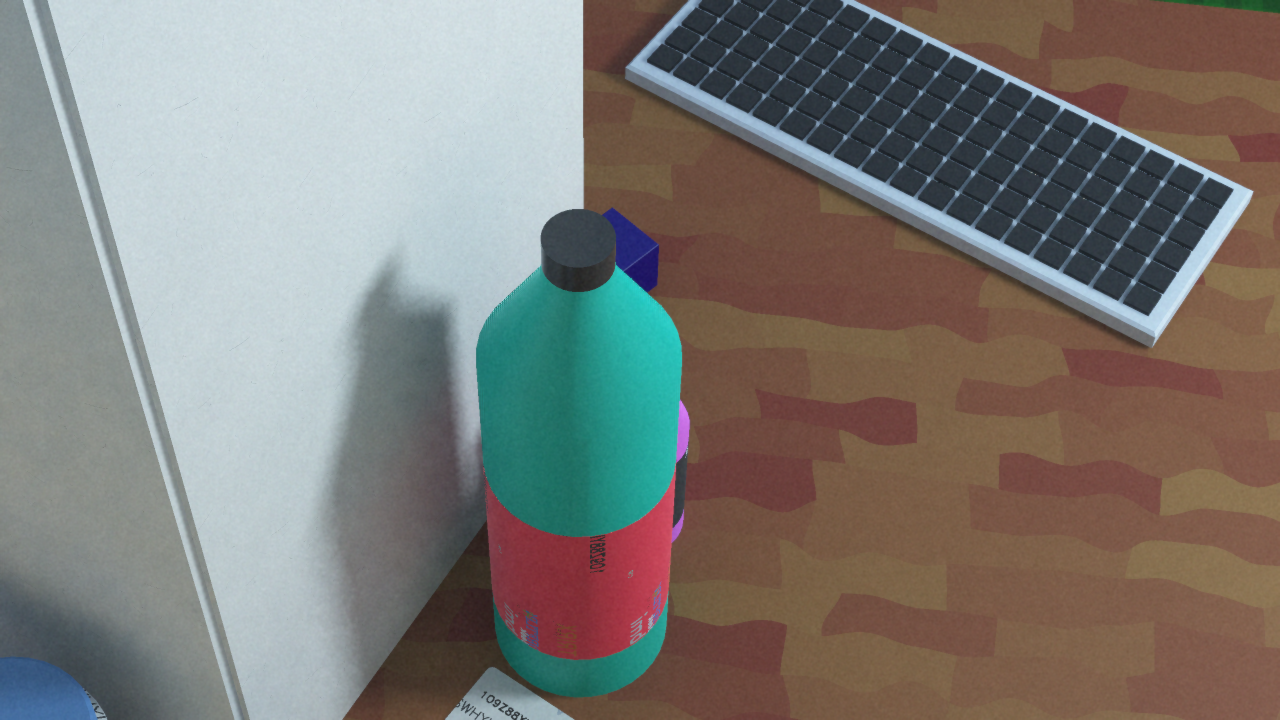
Q: Less than 200 cm between the lens and the bottle at x=579, y=464? Return a boolean.
A: True
Q: Compute the depth of the keyboard at x=953, y=150 in camera coordinates. Give it in cm.
A: Roughly 128.7 cm
Q: Taking depth into account, what's the distance between the bottle at x=579, y=464 and the keyboard at x=953, y=150? Give it in cm.
A: Roughly 46.0 cm
Q: Please compare the point at x=10, y=449 and the point at x=776, y=629 and say which is nearer to the camera.
A: The point at x=10, y=449
Q: Quick one: depth of the point at x=548, y=557? Give it in cm.
A: Roughly 98.1 cm
Q: Pick the farther one: the point at x=99, y=46 or the point at x=897, y=208.
A: The point at x=897, y=208
Q: At what distance from the camera does the point at x=1070, y=231 appear? Give it in cm.
A: Roughly 124.9 cm
